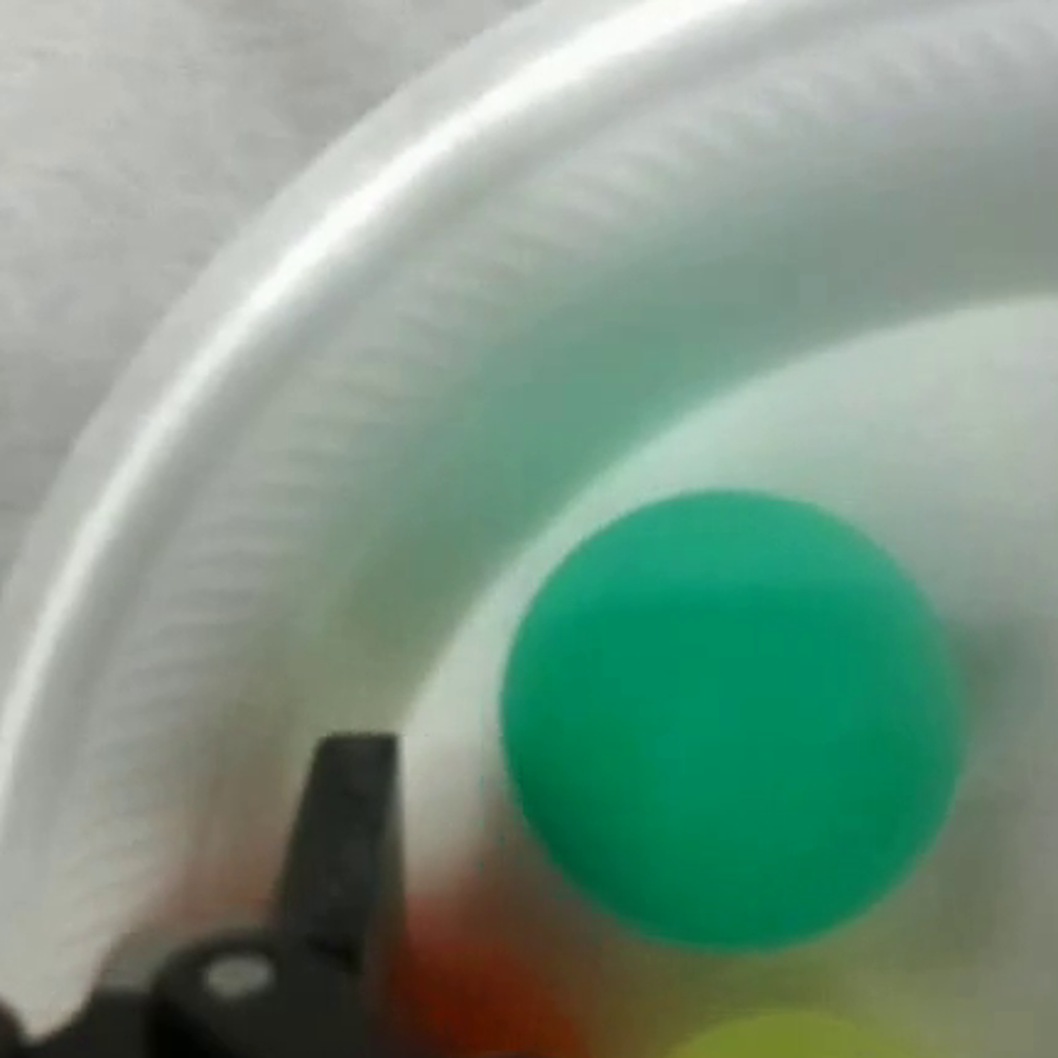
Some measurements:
the green ball at (735, 673) width (real): 4.3cm
